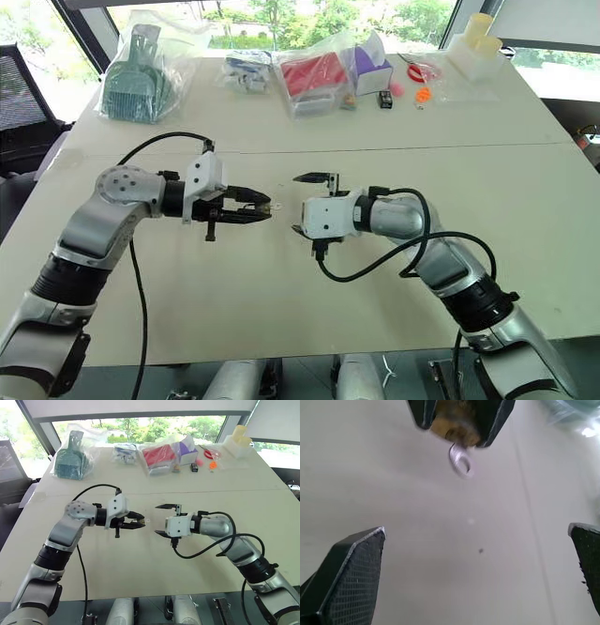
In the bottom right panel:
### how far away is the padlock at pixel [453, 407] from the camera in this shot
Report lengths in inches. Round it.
4 in.

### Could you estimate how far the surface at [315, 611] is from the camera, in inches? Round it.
2 in.

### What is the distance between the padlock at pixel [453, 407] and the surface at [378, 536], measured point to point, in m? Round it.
0.06 m.

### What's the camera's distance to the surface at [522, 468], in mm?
333 mm.

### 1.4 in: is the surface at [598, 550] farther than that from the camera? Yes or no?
Yes.

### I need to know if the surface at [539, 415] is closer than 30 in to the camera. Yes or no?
Yes.

